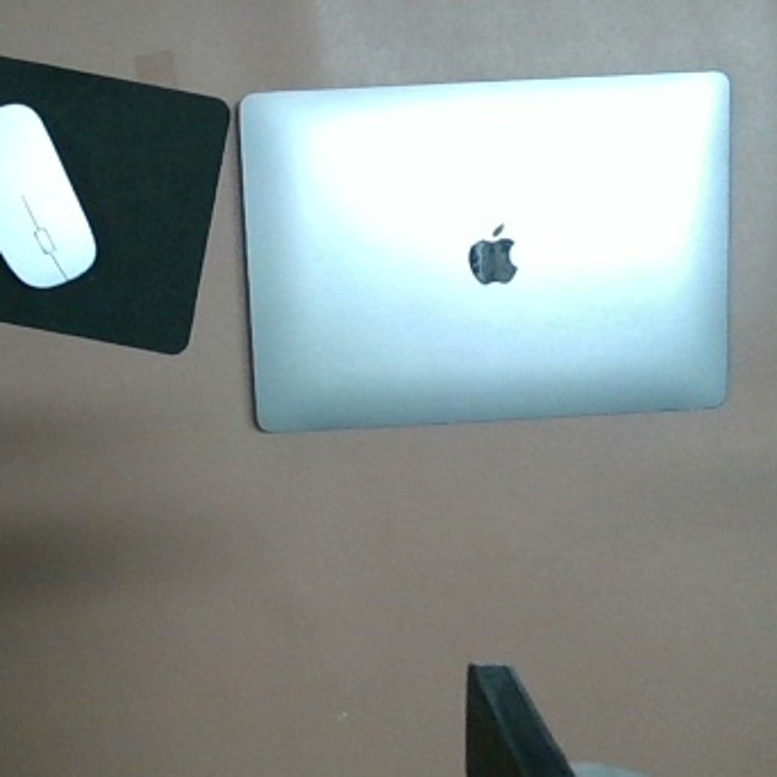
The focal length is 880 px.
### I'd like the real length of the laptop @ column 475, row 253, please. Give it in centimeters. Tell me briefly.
Roughly 30 cm.

